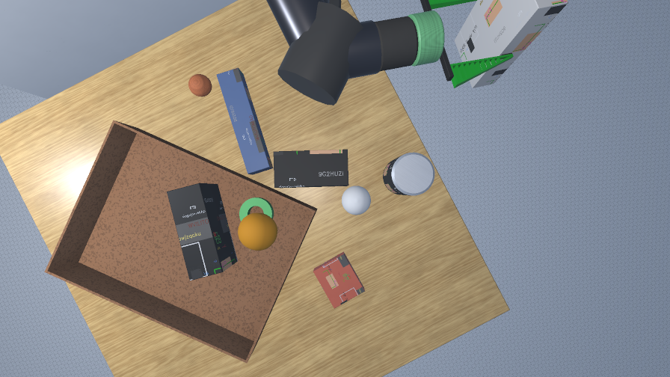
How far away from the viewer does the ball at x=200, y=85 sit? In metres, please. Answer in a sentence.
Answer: The ball at x=200, y=85 is at a depth of 0.631 m.
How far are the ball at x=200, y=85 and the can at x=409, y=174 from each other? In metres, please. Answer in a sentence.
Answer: The vector from the ball at x=200, y=85 to the can at x=409, y=174 has a length of 0.427 m.
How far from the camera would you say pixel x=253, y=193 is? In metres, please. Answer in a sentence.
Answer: Measured from the camera, pixel x=253, y=193 is 0.667 m away.
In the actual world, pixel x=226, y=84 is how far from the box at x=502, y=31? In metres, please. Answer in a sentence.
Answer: The segment joining pixel x=226, y=84 and the box at x=502, y=31 has a length of 0.473 m.
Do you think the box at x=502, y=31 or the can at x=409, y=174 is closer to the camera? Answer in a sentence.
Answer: From the camera's viewpoint, the closer of the box at x=502, y=31 and the can at x=409, y=174 is the box.
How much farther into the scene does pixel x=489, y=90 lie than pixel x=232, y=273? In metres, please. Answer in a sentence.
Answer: Compared with pixel x=232, y=273, pixel x=489, y=90 is farther from the lens by 0.831 m.
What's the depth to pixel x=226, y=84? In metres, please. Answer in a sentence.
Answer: From where the picture was taken, pixel x=226, y=84 is about 0.633 m away.
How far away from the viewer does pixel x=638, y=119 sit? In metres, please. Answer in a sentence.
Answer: The estimated depth of pixel x=638, y=119 from the camera is 1.496 m.
